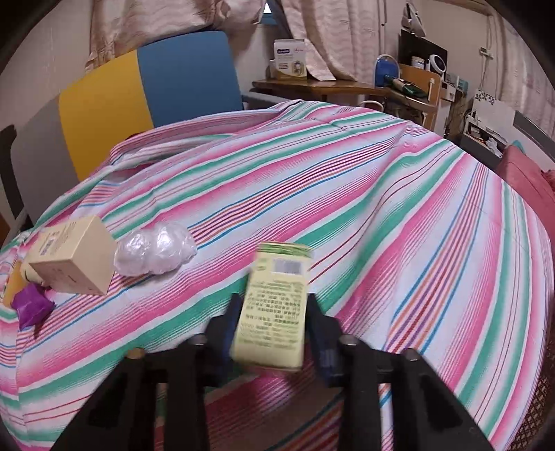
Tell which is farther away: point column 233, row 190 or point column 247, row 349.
Point column 233, row 190
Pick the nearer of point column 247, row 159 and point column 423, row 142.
Point column 247, row 159
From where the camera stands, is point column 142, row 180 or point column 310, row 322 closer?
Point column 310, row 322
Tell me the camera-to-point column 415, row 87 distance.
99.0cm
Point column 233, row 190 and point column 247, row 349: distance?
17.0cm
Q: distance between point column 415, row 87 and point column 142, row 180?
179.6cm
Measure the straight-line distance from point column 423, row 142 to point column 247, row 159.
35.0cm
